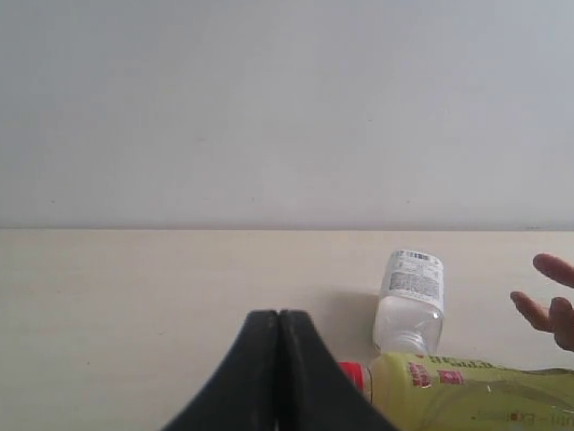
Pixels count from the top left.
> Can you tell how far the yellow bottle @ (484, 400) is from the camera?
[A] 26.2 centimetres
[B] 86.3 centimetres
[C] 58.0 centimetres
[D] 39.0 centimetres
D
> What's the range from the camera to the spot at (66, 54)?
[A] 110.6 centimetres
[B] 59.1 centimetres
B
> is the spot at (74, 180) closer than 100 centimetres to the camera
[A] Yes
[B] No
A
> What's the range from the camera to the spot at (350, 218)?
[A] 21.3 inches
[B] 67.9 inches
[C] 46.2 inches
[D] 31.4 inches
D
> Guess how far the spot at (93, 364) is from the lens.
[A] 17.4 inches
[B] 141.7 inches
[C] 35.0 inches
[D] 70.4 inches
A
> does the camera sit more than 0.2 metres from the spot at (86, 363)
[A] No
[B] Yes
B
